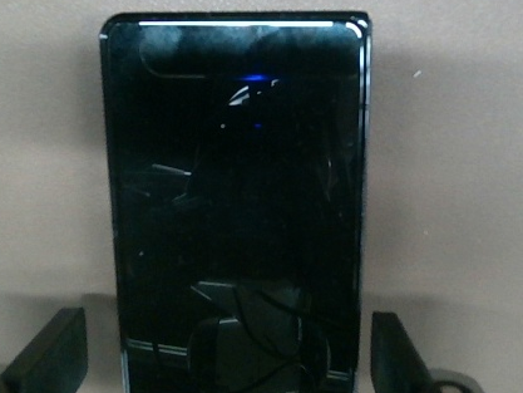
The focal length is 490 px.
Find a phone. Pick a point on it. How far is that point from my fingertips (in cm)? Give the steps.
Where the fingertips would meet: pixel (233, 323), depth ~ 16.4 cm
Phone: pixel (237, 196), depth ~ 13.1 cm
Forward = object depth - fingertip depth = 13.1 - 16.4 = -3.3 cm
Right of the fingertips ~ 0.3 cm
Down from the fingertips ~ -4.6 cm
Distance = sqrt(forward**2 + right**2 + down**2) = sqrt((-3.3)**2 + 0.3**2 + (-4.6)**2) = 5.7 cm
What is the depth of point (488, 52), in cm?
13.8
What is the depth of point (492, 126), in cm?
14.2
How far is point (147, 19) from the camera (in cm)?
12.4
